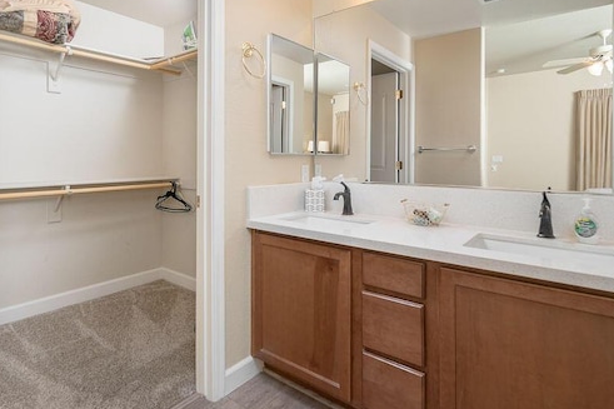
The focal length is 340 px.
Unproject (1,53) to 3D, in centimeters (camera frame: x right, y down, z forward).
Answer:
(-214, -106, 226)

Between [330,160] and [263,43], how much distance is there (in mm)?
854

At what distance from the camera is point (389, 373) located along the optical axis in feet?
4.68

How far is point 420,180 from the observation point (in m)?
1.95

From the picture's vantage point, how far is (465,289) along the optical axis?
4.05 ft

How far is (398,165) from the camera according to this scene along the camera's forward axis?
6.72 ft

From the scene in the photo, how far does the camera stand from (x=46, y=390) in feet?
5.76

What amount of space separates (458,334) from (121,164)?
2949 mm

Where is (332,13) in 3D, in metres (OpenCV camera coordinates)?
(0.16, -1.24, 2.17)

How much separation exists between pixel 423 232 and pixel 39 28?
108 inches

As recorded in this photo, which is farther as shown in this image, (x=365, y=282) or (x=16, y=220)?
(x=16, y=220)

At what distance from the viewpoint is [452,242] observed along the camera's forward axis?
140 cm

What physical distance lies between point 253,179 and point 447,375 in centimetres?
126

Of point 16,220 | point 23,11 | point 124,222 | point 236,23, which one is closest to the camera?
point 236,23

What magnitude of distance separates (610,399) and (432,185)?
1.11 meters

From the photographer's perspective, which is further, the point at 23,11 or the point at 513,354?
the point at 23,11

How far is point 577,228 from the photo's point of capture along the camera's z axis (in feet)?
4.71

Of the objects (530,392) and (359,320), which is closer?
(530,392)

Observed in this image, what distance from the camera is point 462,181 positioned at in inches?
71.7

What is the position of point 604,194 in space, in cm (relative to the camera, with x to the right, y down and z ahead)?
(122, -5, 146)

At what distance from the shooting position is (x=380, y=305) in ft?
4.69

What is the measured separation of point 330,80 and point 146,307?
229 cm

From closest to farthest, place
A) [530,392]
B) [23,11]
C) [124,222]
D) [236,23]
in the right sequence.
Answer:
[530,392], [236,23], [23,11], [124,222]
